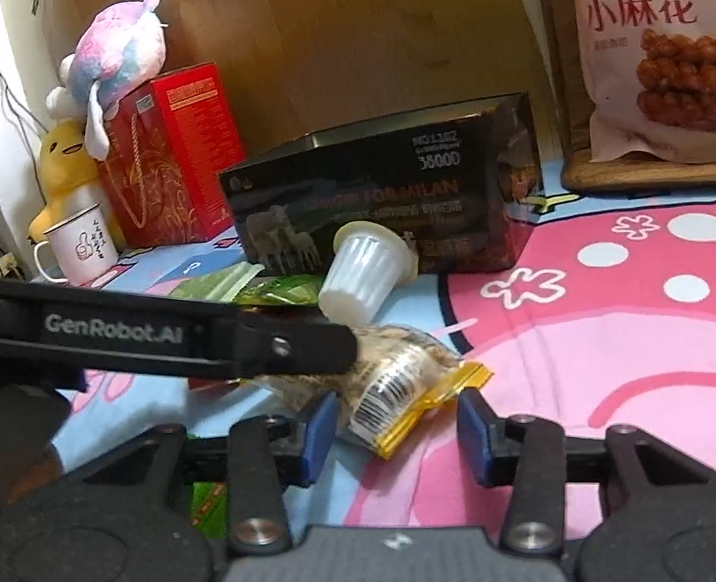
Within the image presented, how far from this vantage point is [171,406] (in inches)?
8.99

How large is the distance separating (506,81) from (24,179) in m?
0.89

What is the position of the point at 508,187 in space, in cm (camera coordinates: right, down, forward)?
(8.1, -5.7, 23.9)

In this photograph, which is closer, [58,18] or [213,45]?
[213,45]

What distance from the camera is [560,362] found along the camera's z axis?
0.17 m

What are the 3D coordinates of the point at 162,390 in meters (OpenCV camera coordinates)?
(-0.113, 0.057, 0.245)

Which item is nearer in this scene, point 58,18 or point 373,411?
point 373,411

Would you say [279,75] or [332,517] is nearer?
[332,517]

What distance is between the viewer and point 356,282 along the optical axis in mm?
228

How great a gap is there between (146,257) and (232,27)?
0.995ft

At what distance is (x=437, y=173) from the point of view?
231mm

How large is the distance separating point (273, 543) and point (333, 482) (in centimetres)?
10.5

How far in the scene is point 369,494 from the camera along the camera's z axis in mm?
146

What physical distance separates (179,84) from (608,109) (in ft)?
1.44

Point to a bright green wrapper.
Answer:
[207,503]

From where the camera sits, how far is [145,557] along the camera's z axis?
4.8 centimetres

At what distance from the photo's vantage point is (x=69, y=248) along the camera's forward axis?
513 mm

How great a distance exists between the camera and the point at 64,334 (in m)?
0.10
